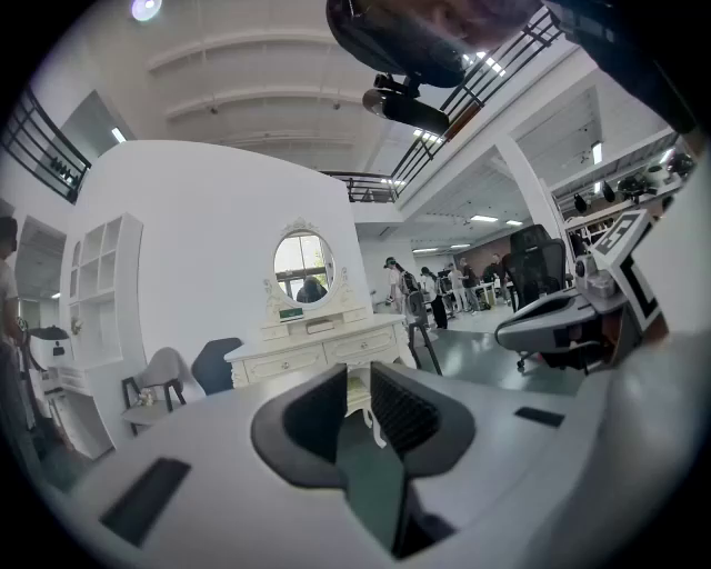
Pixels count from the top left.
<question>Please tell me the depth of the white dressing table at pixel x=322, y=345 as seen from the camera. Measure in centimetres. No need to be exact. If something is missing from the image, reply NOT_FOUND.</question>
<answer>It's roughly 77 cm from the lens.</answer>
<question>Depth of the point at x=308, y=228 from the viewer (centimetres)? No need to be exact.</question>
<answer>Close to 118 cm.</answer>
